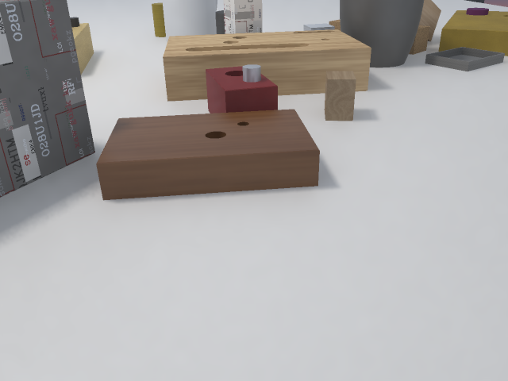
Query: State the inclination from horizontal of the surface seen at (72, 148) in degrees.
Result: 90
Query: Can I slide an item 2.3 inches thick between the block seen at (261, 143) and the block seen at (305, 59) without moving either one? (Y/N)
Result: Y
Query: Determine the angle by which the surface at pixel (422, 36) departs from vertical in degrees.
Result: 0
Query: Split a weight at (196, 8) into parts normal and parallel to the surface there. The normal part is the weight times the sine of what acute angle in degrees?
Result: 0
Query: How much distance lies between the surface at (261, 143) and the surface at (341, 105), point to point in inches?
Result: 4.6
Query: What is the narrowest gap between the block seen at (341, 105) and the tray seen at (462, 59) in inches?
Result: 7.4
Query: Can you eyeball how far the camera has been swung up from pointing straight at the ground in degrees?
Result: 63
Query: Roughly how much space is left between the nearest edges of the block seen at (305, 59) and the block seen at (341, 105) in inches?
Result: 1.9
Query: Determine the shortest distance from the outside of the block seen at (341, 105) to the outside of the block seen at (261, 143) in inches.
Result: 1.8
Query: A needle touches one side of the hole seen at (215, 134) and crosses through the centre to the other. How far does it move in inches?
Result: 0.5
